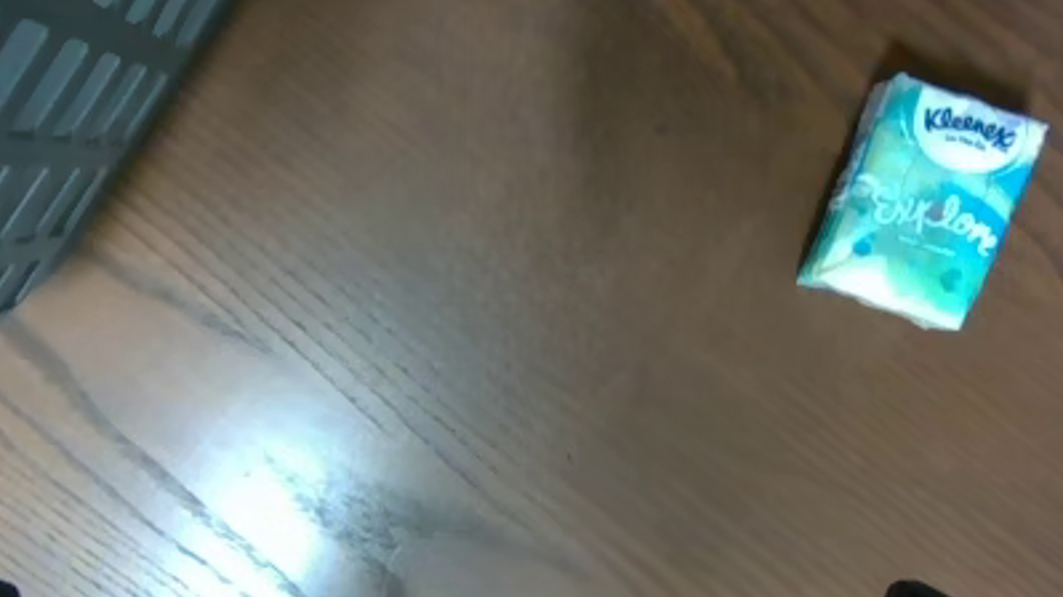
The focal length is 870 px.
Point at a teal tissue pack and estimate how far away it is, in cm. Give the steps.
Position in the image: (947, 150)
Edges: (882, 307), (965, 96)
Apparent size = √((965 - 882)² + (307 - 96)²) = 227 px
Actual size ≈ 7.3 cm
Distance = focal length · actual size / apparent size = 870 · 7.3 / 227 = 28.0 cm
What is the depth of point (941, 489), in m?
0.321
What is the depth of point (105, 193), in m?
0.328
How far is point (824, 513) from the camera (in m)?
0.325
